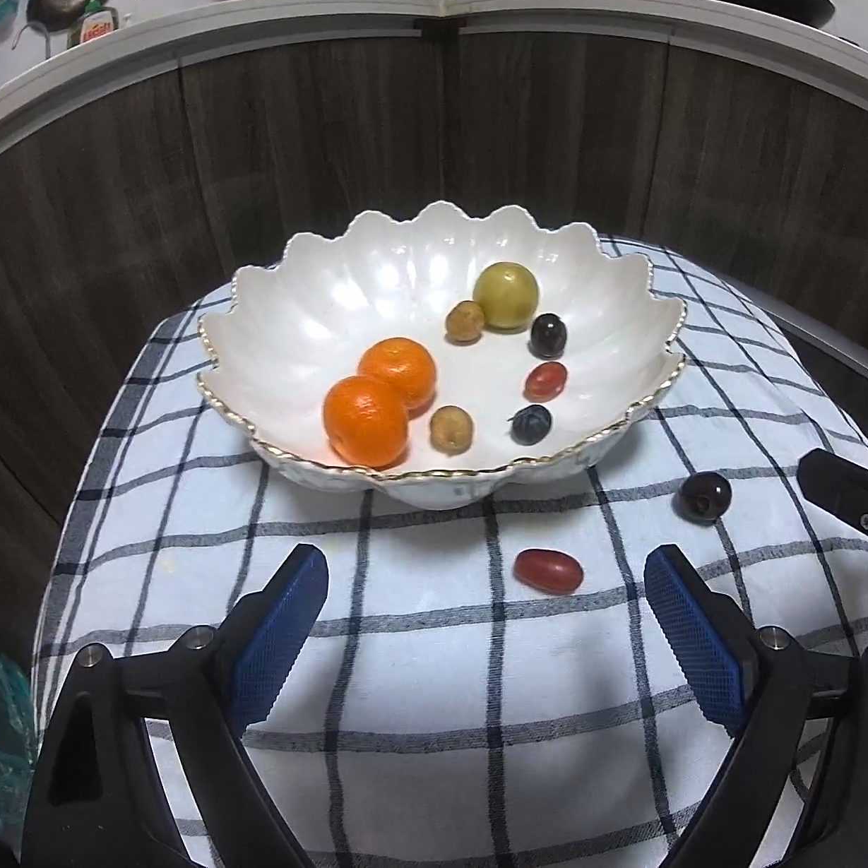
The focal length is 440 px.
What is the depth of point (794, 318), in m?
0.473
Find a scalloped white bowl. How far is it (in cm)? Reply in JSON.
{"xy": [300, 320], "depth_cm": 28.2}
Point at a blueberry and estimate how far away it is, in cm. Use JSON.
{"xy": [532, 423], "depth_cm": 22.2}
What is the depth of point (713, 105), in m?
0.368
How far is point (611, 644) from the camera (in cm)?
16.1
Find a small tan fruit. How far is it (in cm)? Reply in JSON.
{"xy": [449, 426], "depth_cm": 21.5}
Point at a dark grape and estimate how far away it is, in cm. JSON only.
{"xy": [704, 496], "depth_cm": 19.2}
